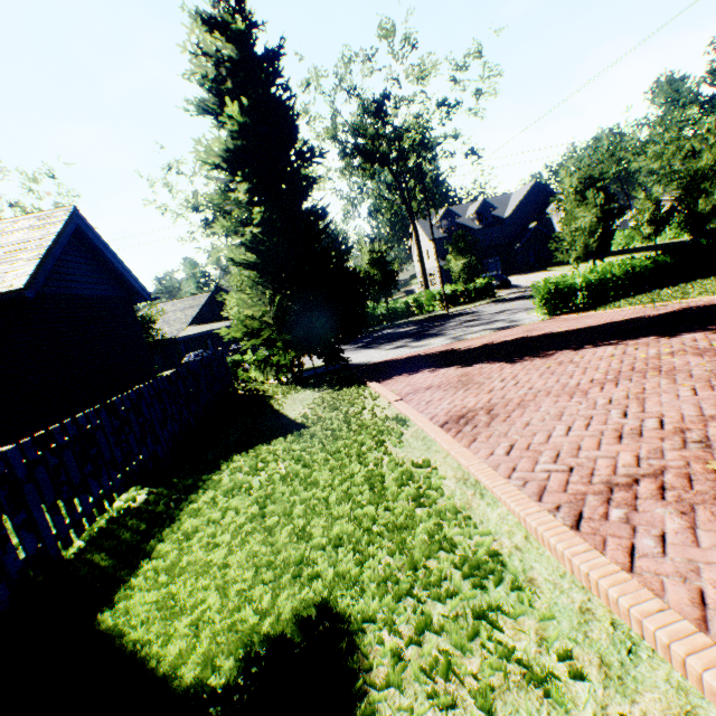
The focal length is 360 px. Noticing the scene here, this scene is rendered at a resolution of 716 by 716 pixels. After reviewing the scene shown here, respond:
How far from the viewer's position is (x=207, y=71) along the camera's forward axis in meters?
12.4

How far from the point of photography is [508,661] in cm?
188

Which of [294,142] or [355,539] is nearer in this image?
[355,539]

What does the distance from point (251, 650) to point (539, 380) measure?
5.79m

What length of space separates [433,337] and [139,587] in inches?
709

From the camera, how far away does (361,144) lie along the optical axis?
31906mm

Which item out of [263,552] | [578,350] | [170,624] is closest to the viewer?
[170,624]

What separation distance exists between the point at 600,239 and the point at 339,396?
1792cm

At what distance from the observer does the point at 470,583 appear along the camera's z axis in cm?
246

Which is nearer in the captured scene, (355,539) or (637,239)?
(355,539)

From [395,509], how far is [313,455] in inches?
82.0

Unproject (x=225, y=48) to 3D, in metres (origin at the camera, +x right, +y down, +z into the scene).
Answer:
(-4.34, -10.12, 11.71)

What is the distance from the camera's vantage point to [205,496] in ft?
14.7

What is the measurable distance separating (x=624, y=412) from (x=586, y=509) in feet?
6.94

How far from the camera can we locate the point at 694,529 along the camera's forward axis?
7.89 feet

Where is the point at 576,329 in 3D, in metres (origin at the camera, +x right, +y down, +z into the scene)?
(6.63, -0.87, 10.86)

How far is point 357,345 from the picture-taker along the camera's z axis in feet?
79.2

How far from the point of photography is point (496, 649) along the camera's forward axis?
192 cm

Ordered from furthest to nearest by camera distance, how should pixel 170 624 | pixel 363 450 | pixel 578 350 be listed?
pixel 578 350
pixel 363 450
pixel 170 624

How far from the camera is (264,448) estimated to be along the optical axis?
238 inches

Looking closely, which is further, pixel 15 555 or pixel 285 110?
pixel 285 110

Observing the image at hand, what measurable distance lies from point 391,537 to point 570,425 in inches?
109

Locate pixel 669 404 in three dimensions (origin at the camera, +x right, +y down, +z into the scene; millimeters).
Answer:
(3685, 549, 4234)
